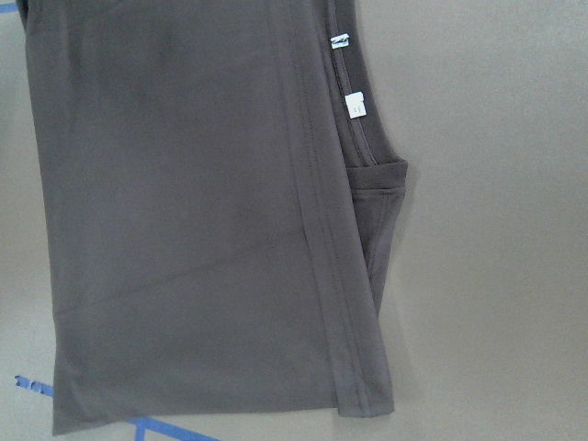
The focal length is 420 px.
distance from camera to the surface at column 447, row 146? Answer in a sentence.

Relative to the camera, the surface at column 447, row 146 sits at a depth of 297 mm.

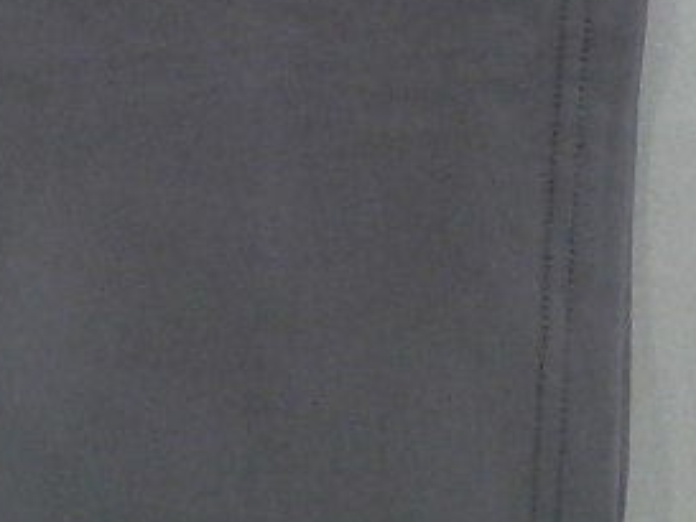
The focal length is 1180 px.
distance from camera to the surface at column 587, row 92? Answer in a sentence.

Relative to the camera, the surface at column 587, row 92 sits at a depth of 318 mm.

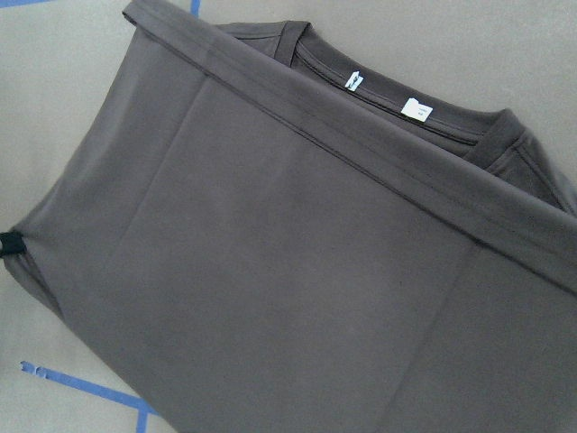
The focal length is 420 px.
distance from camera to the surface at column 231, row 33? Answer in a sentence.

Relative to the camera, the surface at column 231, row 33 sits at a depth of 361 mm.

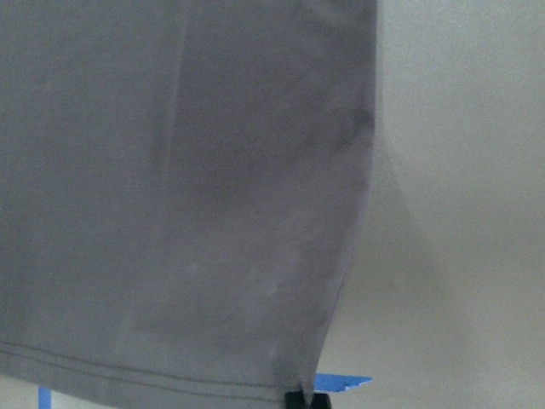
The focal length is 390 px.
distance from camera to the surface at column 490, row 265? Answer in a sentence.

Relative to the camera, the surface at column 490, row 265 sits at a depth of 213 mm.

